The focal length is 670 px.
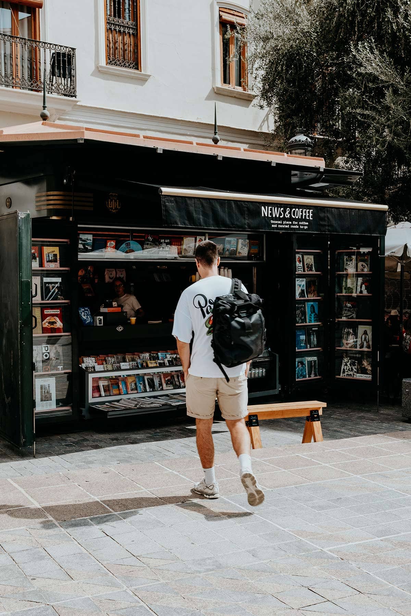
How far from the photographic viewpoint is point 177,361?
9.11m

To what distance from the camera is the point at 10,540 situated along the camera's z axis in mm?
4383

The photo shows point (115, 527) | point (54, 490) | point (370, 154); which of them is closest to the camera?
point (115, 527)

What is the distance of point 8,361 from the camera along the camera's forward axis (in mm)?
7094

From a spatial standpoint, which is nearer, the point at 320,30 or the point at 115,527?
the point at 115,527

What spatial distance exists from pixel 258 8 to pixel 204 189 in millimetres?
10389

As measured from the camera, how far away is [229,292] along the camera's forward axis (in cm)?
502

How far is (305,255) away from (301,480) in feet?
16.0

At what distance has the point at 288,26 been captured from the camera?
14.5 metres

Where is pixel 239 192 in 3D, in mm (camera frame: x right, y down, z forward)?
(441, -1510, 8781)

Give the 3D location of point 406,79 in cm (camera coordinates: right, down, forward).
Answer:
(355, -405, 1191)

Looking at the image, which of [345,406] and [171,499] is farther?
[345,406]

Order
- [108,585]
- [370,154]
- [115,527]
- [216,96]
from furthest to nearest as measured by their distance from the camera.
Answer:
[216,96] → [370,154] → [115,527] → [108,585]

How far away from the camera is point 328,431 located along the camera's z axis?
8211mm

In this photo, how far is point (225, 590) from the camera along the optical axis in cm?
366

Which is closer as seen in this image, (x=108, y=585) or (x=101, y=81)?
(x=108, y=585)

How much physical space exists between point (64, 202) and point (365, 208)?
156 inches

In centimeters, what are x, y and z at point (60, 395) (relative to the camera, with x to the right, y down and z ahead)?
(-175, 105, 812)

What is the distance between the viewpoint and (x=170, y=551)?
4180 millimetres

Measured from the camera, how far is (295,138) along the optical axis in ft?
34.8

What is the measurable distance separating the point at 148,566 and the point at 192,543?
43 centimetres

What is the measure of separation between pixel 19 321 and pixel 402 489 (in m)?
3.96

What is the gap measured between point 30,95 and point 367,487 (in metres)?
10.4
